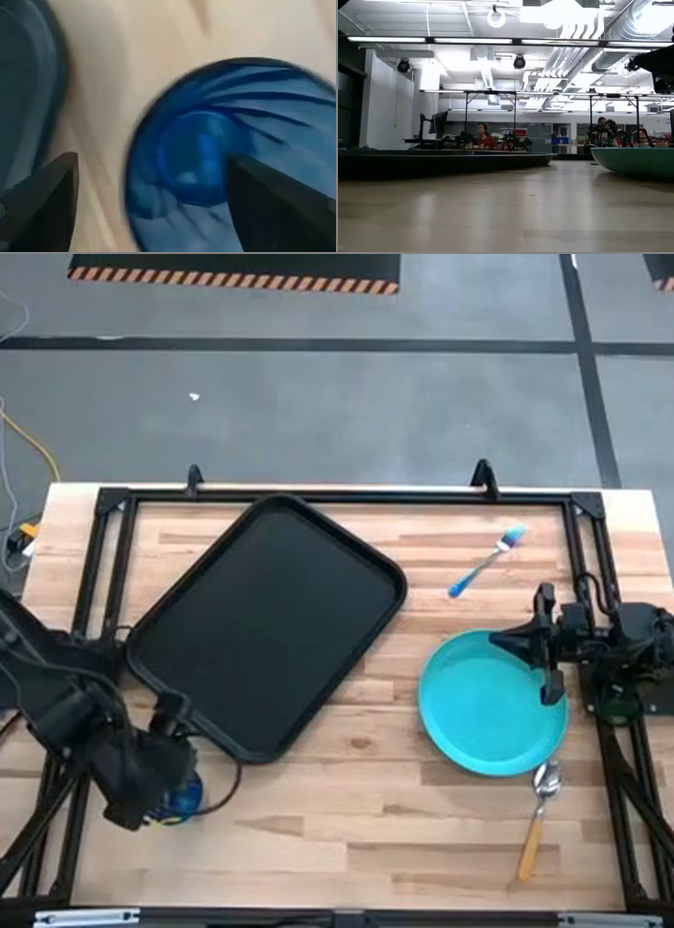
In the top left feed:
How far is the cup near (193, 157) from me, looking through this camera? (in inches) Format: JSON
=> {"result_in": 9}
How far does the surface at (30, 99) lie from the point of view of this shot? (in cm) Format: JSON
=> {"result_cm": 23}
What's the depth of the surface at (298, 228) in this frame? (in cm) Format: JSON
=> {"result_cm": 8}
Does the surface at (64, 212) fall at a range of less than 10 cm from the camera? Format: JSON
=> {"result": true}
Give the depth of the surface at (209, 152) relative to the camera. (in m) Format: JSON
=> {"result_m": 0.24}
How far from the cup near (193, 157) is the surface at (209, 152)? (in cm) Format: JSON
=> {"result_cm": 1}
